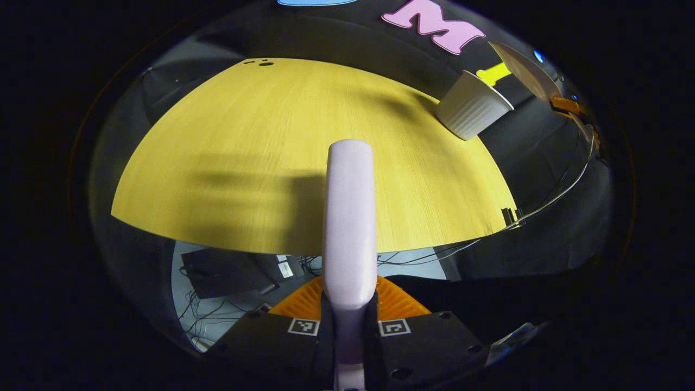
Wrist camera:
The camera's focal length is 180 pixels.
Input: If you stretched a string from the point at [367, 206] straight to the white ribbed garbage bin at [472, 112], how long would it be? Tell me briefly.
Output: ~550 millimeters
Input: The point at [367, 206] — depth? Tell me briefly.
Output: The depth is 120 millimeters.
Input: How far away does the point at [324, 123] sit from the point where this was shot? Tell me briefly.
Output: Its depth is about 281 millimeters.
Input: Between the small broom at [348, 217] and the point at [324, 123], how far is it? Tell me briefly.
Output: I'd say 239 millimeters.
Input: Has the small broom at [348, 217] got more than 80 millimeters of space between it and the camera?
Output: yes
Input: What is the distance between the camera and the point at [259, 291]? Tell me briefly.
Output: 399 millimeters or so.
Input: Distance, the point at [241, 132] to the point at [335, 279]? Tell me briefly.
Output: Estimated: 265 millimeters.
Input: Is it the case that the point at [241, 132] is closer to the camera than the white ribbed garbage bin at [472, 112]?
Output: yes
